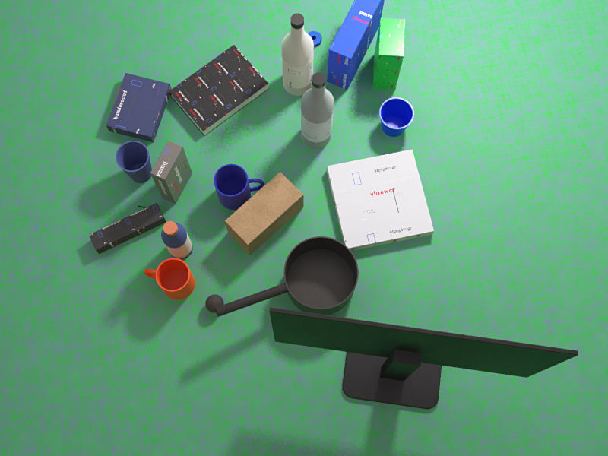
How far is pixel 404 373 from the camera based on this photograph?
5.699 feet

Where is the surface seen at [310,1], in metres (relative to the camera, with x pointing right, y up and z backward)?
(0.017, 0.598, -2.155)

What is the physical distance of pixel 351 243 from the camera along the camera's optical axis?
1.93m

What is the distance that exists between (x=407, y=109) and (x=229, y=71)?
458 millimetres

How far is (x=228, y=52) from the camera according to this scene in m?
2.08

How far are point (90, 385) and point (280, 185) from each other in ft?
2.08

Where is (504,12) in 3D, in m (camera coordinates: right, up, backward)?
(0.528, 0.568, -2.149)

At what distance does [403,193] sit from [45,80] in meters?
0.95

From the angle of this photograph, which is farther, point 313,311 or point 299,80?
point 299,80

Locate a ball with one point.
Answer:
[213, 302]

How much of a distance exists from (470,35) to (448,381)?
0.90 metres

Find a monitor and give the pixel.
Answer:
[407, 355]

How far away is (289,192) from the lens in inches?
74.87

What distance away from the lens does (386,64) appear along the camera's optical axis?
6.430 feet

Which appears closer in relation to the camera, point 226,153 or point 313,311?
point 313,311

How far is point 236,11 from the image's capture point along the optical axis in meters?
2.15

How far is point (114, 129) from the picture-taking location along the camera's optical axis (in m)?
2.02

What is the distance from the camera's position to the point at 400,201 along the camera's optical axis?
1.96m
